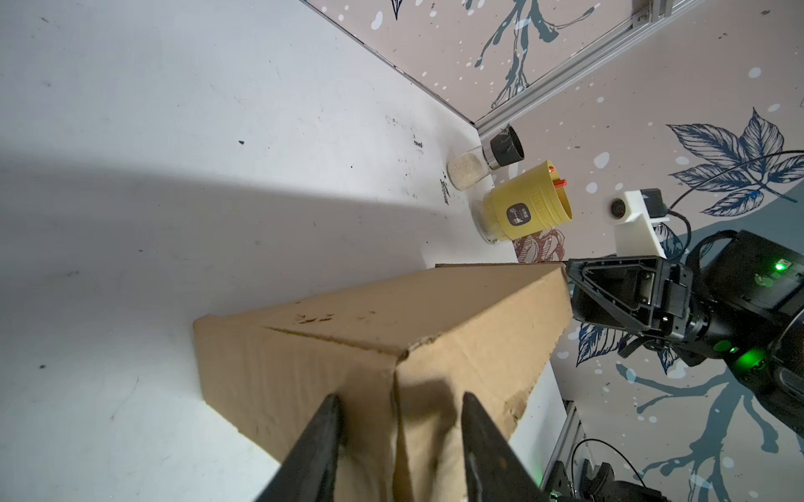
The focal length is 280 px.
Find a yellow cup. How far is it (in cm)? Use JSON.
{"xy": [526, 206], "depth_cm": 51.5}
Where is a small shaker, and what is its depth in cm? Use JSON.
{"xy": [470, 166], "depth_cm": 52.6}
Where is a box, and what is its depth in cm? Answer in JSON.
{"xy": [400, 342], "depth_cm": 9.2}
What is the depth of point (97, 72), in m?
0.19
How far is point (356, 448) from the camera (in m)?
0.09
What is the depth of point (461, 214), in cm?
54.5
